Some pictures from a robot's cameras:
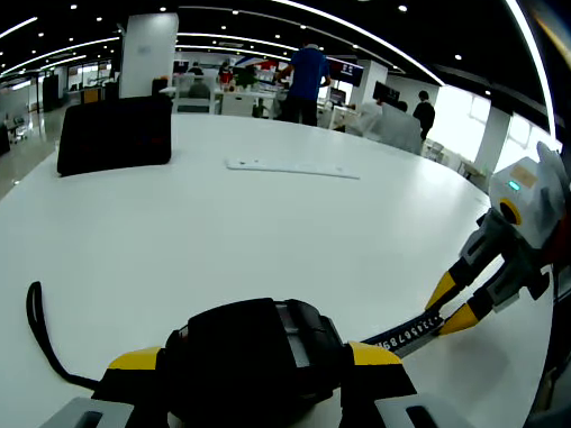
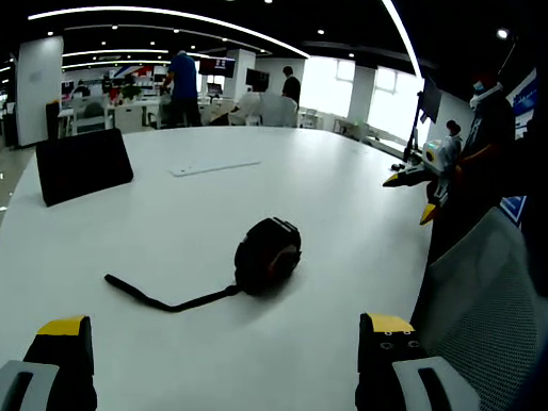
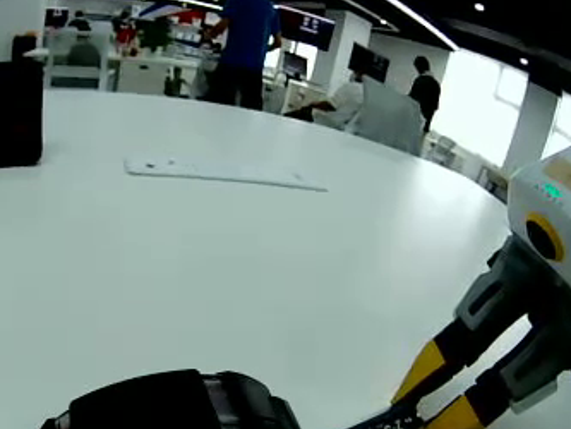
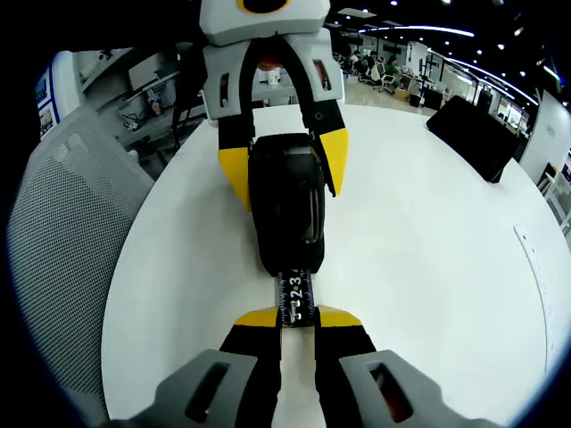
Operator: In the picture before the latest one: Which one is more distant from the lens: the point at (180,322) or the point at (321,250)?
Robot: The point at (321,250).
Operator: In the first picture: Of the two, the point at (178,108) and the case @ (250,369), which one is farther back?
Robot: The point at (178,108).
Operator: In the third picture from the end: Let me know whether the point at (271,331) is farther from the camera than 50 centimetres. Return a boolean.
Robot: False
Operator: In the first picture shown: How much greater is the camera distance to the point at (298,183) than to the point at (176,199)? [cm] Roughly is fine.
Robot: About 12 centimetres.
